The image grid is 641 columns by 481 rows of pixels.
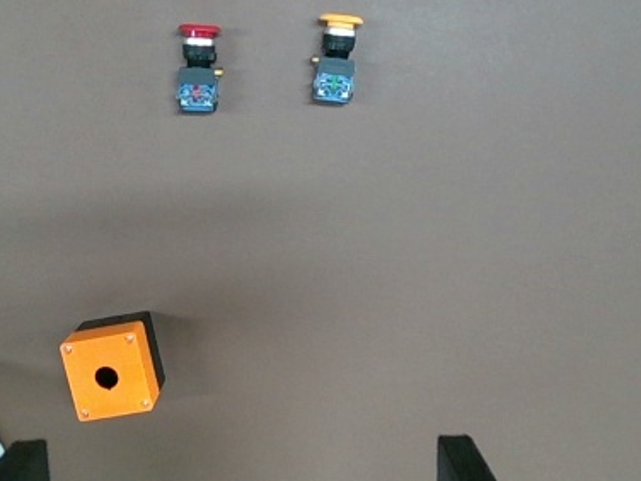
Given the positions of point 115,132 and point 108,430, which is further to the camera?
point 108,430

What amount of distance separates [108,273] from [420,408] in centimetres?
34.3

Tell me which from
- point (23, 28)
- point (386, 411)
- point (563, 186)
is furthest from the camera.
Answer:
point (386, 411)

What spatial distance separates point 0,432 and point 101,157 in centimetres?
30.9

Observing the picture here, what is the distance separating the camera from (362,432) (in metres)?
0.69

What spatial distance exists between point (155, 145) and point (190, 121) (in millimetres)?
40

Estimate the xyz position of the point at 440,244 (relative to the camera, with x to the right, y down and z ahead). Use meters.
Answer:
(0.116, 0.003, 0.650)

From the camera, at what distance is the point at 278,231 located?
642mm

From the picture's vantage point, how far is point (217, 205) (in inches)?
24.96

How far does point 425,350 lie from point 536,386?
0.12m

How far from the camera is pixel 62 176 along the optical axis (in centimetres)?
62.2

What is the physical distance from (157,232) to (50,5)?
23.4 centimetres

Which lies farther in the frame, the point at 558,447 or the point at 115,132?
the point at 558,447

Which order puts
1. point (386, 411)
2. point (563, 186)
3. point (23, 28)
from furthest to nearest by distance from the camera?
1. point (386, 411)
2. point (563, 186)
3. point (23, 28)

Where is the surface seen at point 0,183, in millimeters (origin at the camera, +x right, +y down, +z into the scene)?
(-310, -56, 621)

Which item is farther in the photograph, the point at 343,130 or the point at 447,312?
the point at 447,312

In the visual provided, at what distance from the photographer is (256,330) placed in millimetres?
662

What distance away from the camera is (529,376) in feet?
2.24

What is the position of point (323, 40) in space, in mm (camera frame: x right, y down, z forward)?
(2, -182, 591)

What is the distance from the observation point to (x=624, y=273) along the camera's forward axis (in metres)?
0.66

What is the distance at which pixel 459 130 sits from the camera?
62.7 cm

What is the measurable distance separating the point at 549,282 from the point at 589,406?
0.461 ft

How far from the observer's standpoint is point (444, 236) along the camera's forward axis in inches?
25.54
